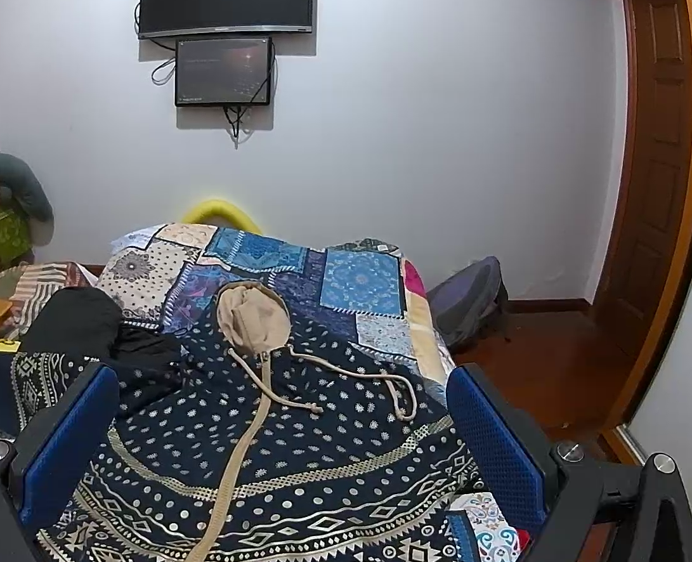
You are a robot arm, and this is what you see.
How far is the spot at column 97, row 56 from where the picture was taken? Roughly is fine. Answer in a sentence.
That's 4 feet.
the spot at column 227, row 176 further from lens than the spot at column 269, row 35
Yes
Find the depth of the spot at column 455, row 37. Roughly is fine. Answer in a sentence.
That's 5 feet.
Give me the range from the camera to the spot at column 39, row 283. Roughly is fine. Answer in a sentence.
Its depth is about 3 feet.
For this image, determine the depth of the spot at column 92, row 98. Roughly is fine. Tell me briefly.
4 feet.
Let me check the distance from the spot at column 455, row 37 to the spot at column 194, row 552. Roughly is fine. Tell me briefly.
About 6 feet apart.
